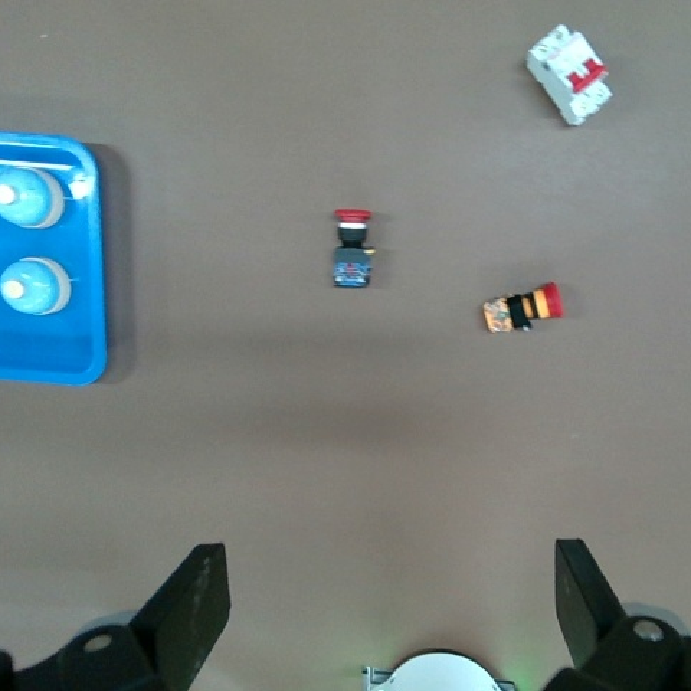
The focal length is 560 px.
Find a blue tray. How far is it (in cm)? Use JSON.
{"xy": [55, 349], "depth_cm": 63.5}
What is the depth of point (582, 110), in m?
0.51
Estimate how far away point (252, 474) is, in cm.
64.9
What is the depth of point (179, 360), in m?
0.63
